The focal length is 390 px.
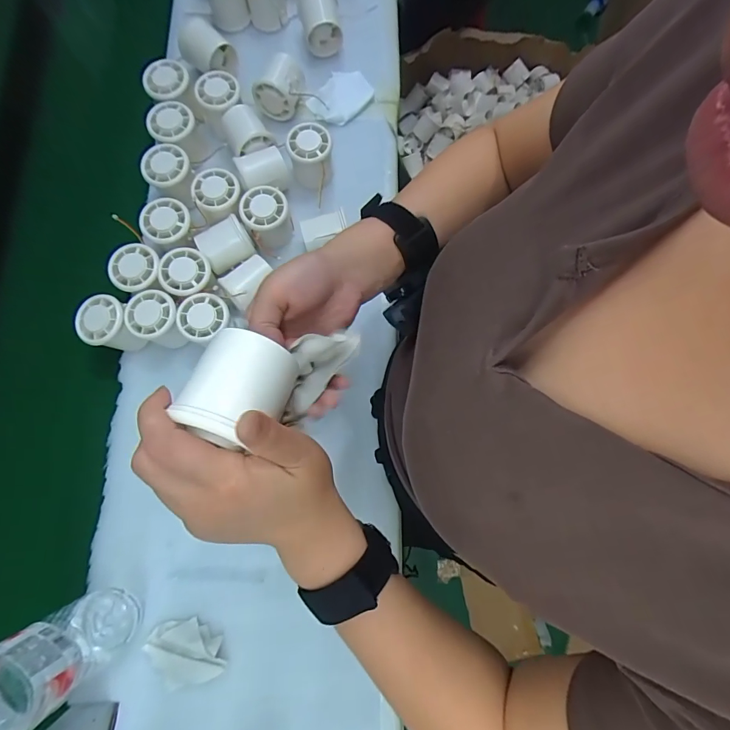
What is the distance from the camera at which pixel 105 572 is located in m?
0.43

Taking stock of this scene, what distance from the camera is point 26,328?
4.549 ft

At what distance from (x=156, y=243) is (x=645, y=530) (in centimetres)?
50.4

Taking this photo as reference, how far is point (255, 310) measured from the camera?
0.24 metres

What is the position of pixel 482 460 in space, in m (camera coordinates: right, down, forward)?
(0.053, 0.043, 0.179)

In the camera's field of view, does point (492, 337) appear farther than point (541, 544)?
Yes

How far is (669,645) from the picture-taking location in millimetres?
121

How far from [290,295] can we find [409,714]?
25.2cm

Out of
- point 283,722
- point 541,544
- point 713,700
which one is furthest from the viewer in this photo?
point 283,722

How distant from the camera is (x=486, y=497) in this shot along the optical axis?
6.95 inches

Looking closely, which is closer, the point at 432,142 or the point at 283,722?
the point at 283,722

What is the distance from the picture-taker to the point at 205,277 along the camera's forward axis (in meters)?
0.45

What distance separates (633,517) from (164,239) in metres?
0.49

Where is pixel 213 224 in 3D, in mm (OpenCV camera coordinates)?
(-181, -167, 468)

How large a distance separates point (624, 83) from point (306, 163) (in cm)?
38.0

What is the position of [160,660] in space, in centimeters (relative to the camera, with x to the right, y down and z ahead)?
(-21.2, 30.7, 40.8)

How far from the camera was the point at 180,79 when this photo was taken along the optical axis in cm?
49.2

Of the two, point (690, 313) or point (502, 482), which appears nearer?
point (690, 313)

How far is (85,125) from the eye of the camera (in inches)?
43.00

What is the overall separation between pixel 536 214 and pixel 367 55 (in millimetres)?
633

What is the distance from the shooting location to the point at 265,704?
1.352ft

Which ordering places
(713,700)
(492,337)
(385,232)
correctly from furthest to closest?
(385,232) > (492,337) > (713,700)

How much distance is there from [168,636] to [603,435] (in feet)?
1.55
